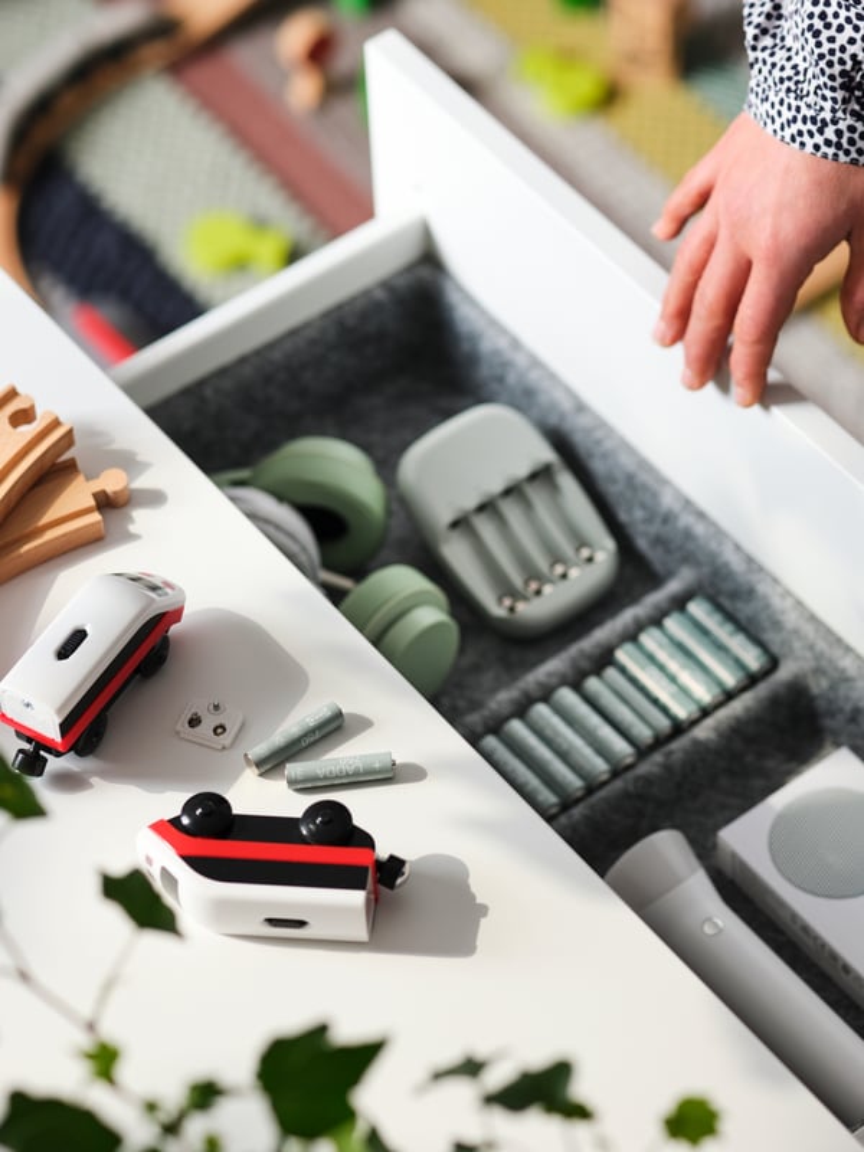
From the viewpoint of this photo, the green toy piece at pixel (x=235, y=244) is 5.6ft away.
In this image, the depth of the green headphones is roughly 4.4ft.
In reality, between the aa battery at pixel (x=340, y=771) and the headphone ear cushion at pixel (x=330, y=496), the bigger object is the headphone ear cushion.
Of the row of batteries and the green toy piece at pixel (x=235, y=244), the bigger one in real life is the row of batteries.
